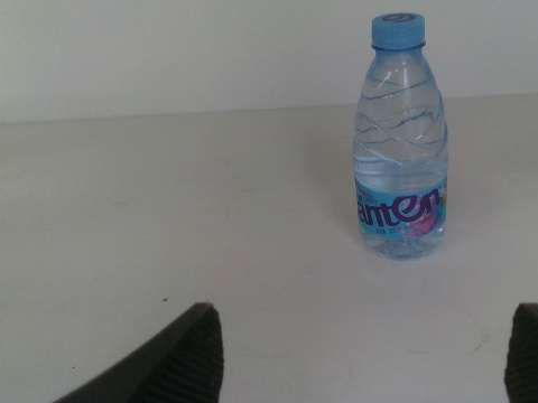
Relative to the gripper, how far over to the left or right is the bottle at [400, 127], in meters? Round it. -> 0.03 m right
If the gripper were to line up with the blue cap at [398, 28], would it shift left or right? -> Right
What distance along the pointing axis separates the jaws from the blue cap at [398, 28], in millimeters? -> Approximately 198 mm
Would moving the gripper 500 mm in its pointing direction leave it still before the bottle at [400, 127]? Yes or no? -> No
